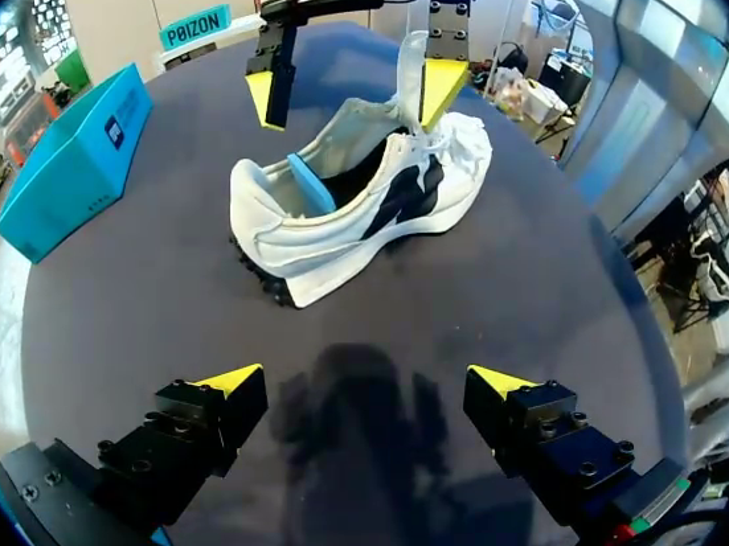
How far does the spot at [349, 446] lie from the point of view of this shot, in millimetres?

about 186mm

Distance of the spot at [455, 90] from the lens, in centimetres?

about 10.4cm

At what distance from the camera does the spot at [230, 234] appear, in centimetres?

about 26.9cm

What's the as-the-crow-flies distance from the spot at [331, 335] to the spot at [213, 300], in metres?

about 0.118m

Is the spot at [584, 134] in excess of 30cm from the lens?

yes

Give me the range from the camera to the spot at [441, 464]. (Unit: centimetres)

about 17.8cm

